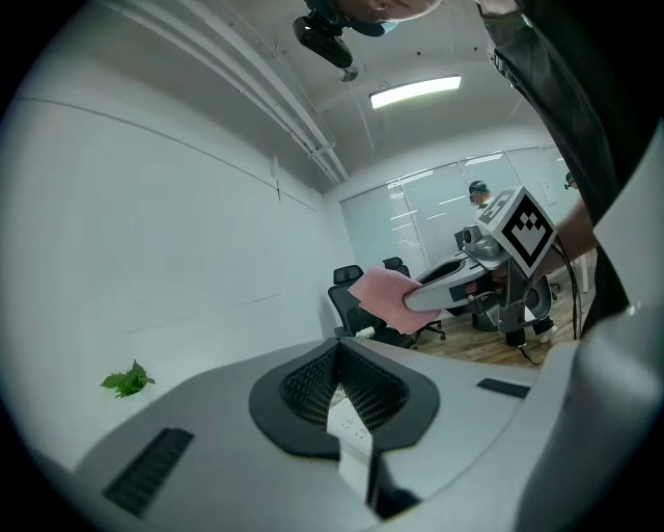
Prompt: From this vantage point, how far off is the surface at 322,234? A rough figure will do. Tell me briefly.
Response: I'd estimate 232cm.

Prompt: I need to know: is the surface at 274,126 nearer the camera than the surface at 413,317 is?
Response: no

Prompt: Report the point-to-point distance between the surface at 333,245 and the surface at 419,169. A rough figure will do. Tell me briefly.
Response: My estimate is 194cm.

